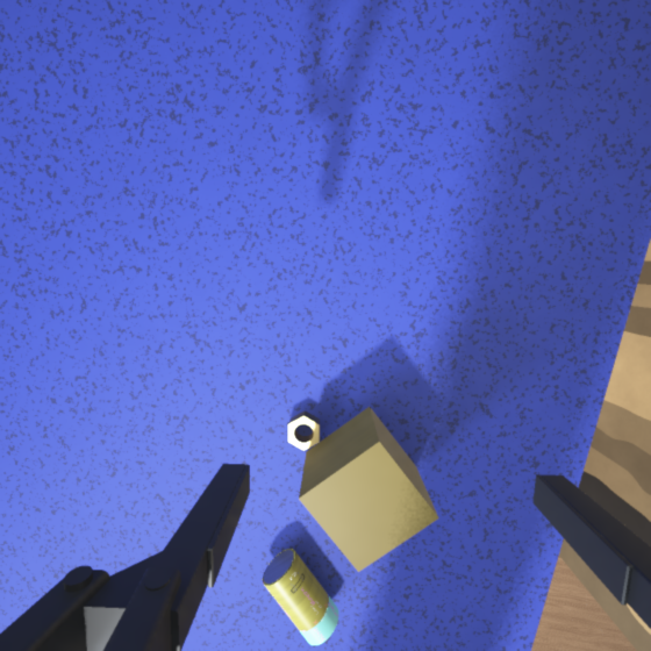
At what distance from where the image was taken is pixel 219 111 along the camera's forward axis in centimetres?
21.2

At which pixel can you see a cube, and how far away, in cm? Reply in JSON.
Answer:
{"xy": [364, 489], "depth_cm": 18.4}

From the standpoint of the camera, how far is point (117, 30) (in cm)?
20.8

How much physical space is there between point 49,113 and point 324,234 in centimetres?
17.8

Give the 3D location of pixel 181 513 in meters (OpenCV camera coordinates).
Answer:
(-0.097, 0.127, 0.244)

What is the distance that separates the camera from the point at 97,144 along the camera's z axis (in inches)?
8.52

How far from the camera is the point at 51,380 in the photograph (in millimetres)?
235

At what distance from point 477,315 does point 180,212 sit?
0.192 meters

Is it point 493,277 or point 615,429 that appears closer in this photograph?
point 493,277

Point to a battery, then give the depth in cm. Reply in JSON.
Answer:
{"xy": [301, 596], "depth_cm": 22.3}

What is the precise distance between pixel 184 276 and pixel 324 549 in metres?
0.203

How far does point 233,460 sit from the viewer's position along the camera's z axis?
0.784 ft

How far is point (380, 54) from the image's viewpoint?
0.677ft

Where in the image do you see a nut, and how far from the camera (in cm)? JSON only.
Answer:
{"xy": [300, 438], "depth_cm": 23.0}

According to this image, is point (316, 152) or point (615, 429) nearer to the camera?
point (316, 152)

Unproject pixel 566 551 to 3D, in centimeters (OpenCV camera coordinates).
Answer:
(44.2, 41.4, 66.3)

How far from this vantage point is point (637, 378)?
58.3 centimetres

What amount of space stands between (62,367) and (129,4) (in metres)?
0.221

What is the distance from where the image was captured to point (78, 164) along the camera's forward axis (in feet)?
0.716
